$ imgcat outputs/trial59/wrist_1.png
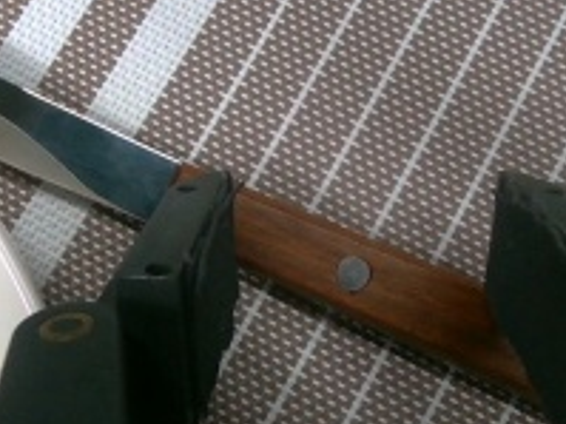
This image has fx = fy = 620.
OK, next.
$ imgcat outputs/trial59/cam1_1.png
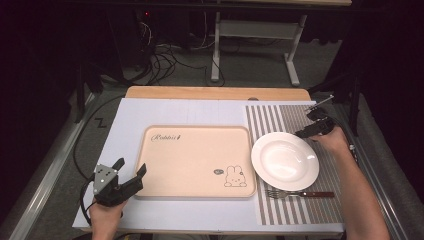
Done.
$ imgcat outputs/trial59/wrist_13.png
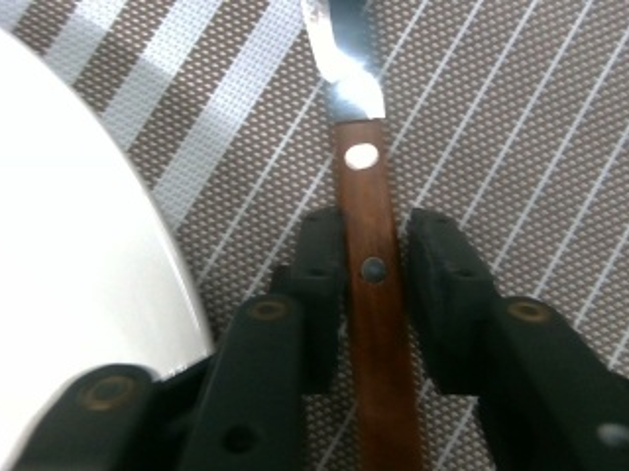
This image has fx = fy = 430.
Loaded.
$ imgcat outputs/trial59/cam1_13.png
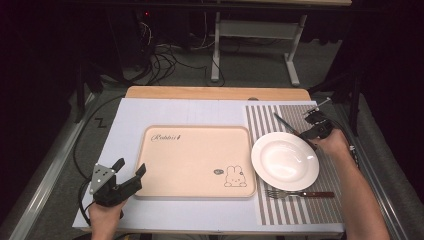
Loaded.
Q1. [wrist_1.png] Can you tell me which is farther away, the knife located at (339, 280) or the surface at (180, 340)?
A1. the knife located at (339, 280)

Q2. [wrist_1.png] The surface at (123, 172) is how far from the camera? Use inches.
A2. 4.8 inches

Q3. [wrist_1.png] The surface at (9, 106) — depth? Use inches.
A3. 4.9 inches

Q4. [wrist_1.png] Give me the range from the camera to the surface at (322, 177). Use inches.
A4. 4.8 inches

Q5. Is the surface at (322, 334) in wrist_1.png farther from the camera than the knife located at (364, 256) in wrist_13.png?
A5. yes

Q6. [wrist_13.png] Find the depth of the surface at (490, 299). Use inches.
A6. 2.8 inches

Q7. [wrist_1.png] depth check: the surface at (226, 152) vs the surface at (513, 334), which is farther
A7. the surface at (226, 152)

